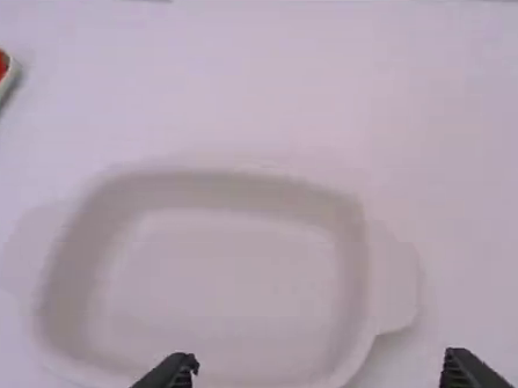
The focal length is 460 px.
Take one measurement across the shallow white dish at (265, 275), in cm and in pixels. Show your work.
Actual size: about 23.5 cm
Edge pixels: (3, 269), (416, 305)
Size in pixels = sqrt((416 - 3)^2 + (305 - 269)^2) = 415 px
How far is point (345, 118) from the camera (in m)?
0.377
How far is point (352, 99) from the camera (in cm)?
38.9
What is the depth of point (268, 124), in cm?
37.2
